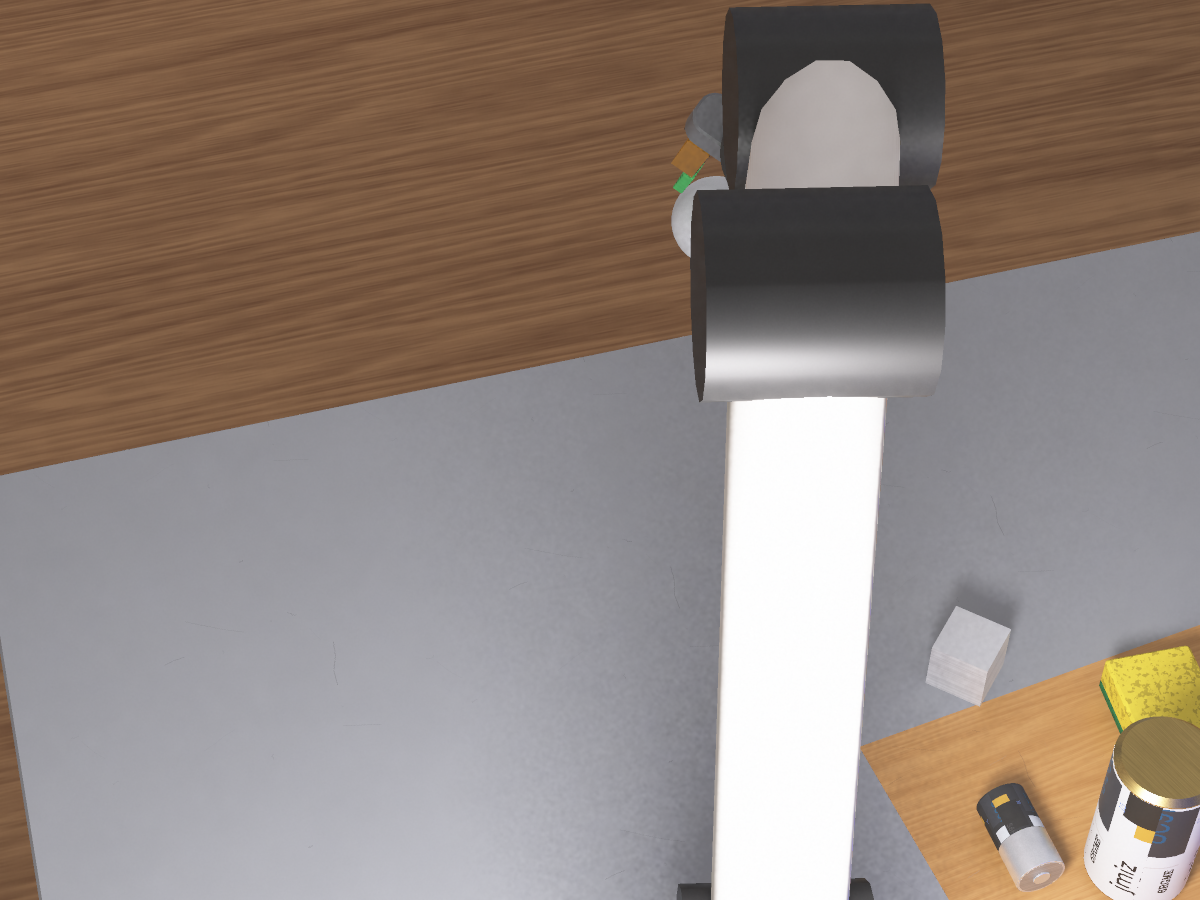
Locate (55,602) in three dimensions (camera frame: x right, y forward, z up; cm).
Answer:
(-37.4, 169.8, -10.5)

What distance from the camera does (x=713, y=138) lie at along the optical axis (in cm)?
135.0

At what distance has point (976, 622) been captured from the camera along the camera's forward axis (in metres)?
1.644

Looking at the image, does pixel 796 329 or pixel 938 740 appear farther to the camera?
pixel 938 740

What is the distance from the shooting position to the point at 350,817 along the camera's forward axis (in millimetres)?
1587

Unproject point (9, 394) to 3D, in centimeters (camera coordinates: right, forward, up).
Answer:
(-63.2, 264.2, 5.9)

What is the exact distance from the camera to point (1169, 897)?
5.060 ft

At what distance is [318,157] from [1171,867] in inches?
64.98

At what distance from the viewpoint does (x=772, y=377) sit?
1041 mm

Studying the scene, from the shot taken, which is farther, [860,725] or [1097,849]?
[1097,849]

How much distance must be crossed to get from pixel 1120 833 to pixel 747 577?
1.575ft

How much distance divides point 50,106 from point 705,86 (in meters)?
0.784

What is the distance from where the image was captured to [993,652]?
162.8 centimetres

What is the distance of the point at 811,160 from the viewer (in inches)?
43.28

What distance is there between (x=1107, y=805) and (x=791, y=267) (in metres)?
0.603

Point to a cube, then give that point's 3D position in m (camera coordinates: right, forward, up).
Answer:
(968, 656), at (0.242, 1.626, -0.136)

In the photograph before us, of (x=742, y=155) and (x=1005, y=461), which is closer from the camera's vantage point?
(x=742, y=155)

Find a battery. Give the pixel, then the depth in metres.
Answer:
(1020, 837), 1.544 metres

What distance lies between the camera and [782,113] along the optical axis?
3.780 feet
